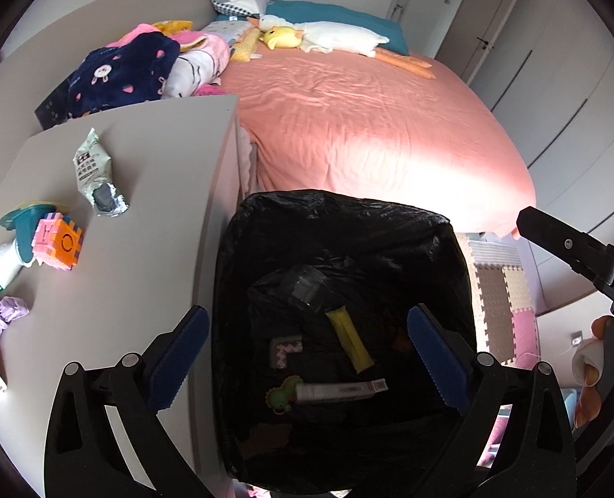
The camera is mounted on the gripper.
1. Depth of point [503, 164] from the viewer? Give it in cm. A rough figure will do. Number only.
85
2. how far away is the bedside table seen at [150, 160] from the camera in this shot
Give it in cm. A rough figure will do. Number only.
21
3. Could you check which is nearer to the camera, the black-lined bin seen at [414, 264] or the bed seen at [368, 124]?
black-lined bin
4. Of point [383, 69] and point [302, 319], which one is farther from the camera?
point [383, 69]
5. what depth is point [288, 177] at
Give it in cm. A rough figure will do. Number only.
79
6. Straight-line distance, the bedside table seen at [150, 160] to point [503, 164]? Give it in cm. A rough figure will do. Number only.
133
7. Depth reading at point [482, 204]? Give it in cm. A rough figure will do. Number only.
90
